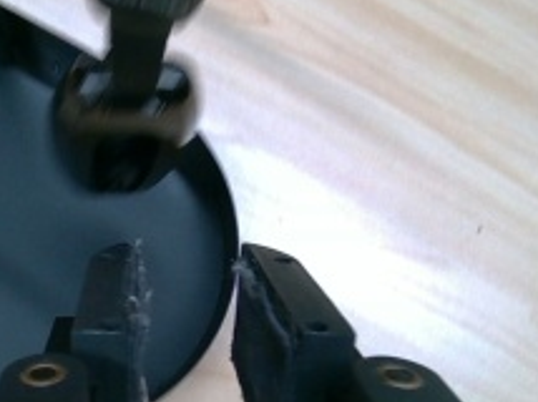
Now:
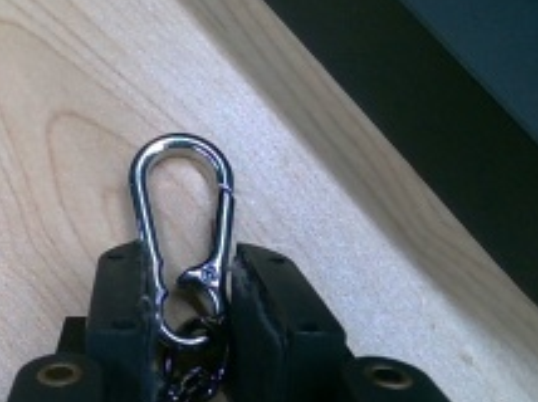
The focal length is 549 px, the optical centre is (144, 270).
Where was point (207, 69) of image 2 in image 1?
out of view
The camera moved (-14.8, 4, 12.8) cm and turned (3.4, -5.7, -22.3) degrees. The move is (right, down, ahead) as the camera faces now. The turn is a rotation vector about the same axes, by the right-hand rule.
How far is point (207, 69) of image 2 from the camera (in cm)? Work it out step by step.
Same point in image 1: out of view, so can't triangulate
Depth: about 12.3 cm
